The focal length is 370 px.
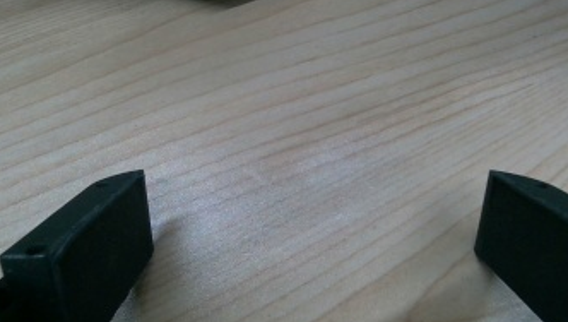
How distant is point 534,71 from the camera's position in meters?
0.132

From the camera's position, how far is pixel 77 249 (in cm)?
6.2

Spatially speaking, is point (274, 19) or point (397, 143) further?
point (274, 19)

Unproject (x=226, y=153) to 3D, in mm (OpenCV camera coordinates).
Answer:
(-18, -2, 114)

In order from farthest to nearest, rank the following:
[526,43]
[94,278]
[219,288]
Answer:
[526,43] → [219,288] → [94,278]

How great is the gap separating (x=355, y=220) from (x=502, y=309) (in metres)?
0.043

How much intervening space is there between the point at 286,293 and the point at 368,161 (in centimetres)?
4.6

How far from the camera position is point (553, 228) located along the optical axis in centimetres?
6.5

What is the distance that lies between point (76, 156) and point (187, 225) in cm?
4.3

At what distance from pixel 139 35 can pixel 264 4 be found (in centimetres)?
4.9

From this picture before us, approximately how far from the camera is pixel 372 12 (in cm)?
14.4

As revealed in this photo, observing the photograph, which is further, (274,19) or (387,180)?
(274,19)

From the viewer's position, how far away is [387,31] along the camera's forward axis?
0.140 meters

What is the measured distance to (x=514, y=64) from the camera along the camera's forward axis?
134 mm

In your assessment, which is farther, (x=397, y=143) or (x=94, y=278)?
(x=397, y=143)

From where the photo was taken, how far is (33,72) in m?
0.128

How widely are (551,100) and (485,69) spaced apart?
0.023m

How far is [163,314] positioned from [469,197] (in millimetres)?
91

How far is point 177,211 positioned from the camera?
4.13 inches

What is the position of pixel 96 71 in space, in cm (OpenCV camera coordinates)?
(-6.6, -3.2, 12.8)

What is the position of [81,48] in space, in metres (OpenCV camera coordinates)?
(-0.074, -0.041, 0.133)

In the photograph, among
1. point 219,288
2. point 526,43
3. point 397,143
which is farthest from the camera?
point 526,43

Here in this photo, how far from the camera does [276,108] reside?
122 millimetres
